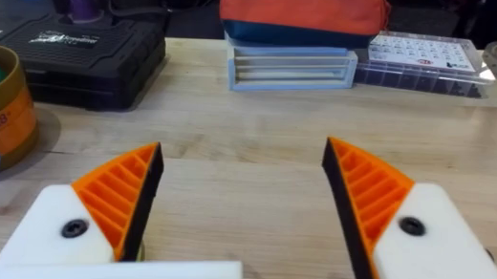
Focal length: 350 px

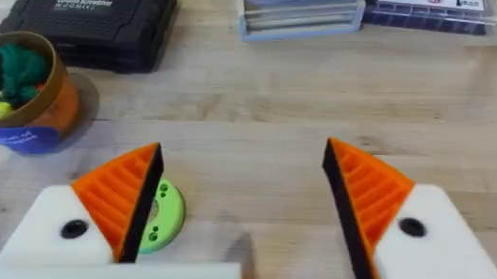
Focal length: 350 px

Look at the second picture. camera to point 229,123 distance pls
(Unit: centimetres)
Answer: about 47.5 cm
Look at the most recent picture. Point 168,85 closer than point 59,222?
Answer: no
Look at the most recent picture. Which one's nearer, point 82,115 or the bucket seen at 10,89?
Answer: the bucket seen at 10,89
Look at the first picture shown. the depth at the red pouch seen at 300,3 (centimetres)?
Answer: about 48.2 cm
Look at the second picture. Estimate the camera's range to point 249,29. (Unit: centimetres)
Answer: about 53.3 cm
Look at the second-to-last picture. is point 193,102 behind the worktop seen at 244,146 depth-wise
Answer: yes
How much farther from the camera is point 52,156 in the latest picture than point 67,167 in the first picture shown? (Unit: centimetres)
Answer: 7.3 cm
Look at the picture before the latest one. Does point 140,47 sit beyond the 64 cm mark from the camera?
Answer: no
